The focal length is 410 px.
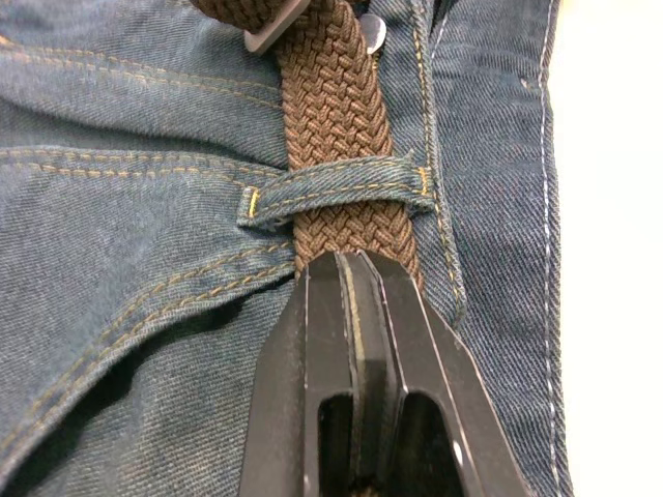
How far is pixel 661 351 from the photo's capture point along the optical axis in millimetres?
94

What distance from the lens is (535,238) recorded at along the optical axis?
0.096 m

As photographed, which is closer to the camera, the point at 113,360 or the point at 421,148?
the point at 113,360

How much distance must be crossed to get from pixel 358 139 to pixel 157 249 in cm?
5.5

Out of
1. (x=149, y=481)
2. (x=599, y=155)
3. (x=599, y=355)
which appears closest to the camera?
(x=149, y=481)

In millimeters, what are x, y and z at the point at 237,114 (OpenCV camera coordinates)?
(-26, -38, 118)

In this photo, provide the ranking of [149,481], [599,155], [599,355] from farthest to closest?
[599,155] → [599,355] → [149,481]

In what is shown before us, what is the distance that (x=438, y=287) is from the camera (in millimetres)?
95

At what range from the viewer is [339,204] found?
0.095 meters

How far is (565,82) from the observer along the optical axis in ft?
0.433

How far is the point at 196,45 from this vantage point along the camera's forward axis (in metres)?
0.127

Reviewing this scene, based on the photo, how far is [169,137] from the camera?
4.48 inches

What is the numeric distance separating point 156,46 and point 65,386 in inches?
4.07

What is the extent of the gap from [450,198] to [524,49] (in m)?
0.064

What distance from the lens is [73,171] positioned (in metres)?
0.112

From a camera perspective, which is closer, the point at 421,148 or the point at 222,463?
the point at 222,463

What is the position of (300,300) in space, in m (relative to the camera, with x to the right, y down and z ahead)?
(-0.005, 0.009, 0.070)

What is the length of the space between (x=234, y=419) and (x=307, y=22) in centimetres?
10.2

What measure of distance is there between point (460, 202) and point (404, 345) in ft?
0.182

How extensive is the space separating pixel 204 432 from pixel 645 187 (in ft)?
0.424

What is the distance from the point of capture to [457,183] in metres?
0.108

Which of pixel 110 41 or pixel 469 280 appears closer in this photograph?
pixel 469 280

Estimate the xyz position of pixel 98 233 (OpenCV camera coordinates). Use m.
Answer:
(-0.059, -0.004, 0.105)
